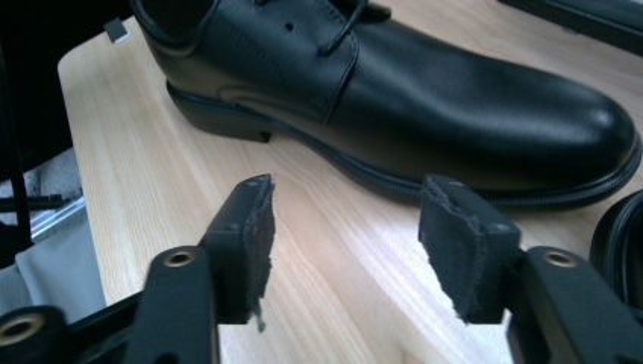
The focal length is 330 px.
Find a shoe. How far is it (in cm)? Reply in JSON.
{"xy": [308, 70], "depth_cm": 16.1}
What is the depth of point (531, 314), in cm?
6.7
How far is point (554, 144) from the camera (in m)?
0.140
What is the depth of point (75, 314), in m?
0.200
